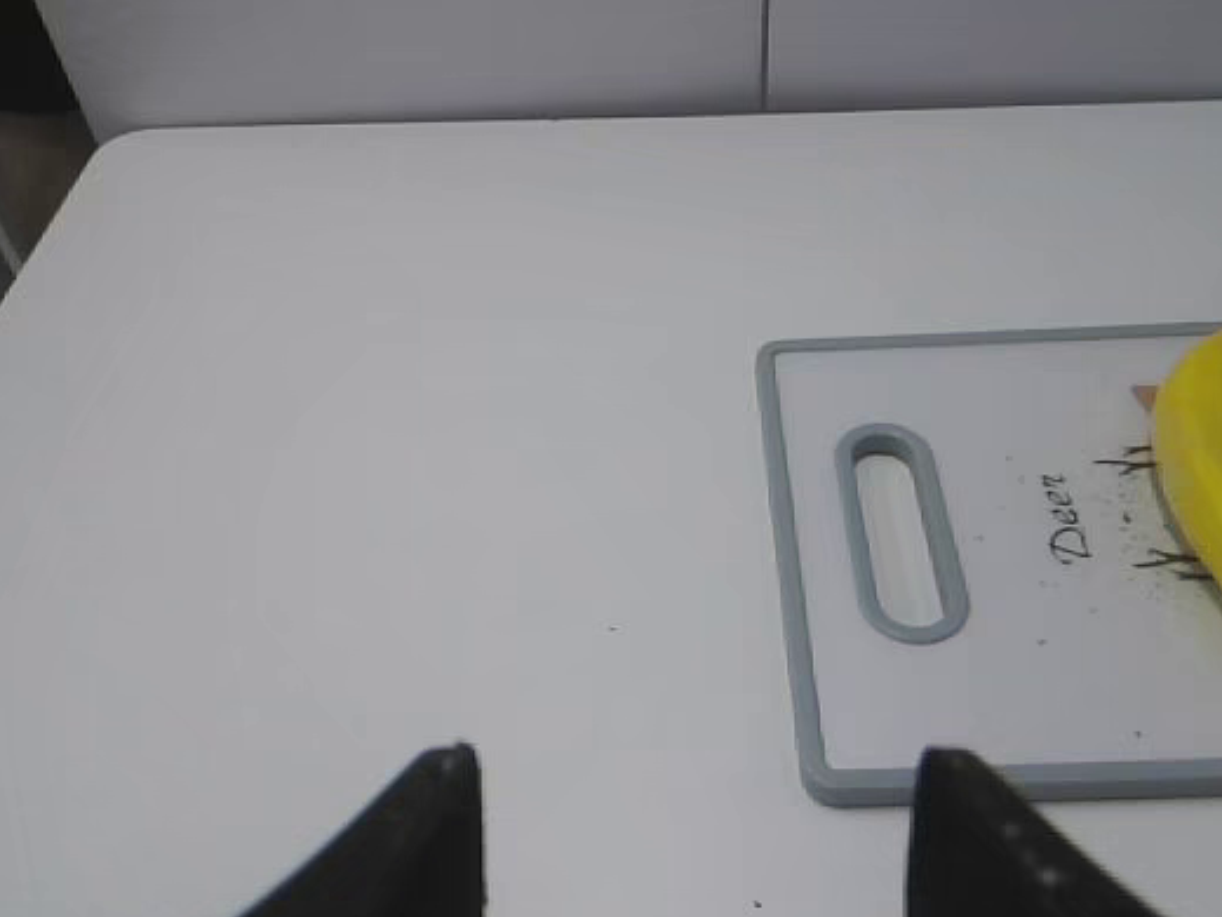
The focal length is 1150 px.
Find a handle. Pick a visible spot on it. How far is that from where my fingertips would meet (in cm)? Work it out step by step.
Where the fingertips would meet: at (696, 839), depth ≈ 12.0 cm
Handle: at (863, 443), depth ≈ 48.8 cm
Ahead = object depth - fingertip depth = 48.8 - 12.0 = 36.8 cm
Right of the fingertips ≈ 7.7 cm
Down from the fingertips ≈ -6.8 cm
Total distance = √(ahead² + right² + down²) = √(36.8² + 7.7² + (-6.8)²) = 38.2 cm
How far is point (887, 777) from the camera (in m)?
0.38
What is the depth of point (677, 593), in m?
0.44
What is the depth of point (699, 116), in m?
0.69
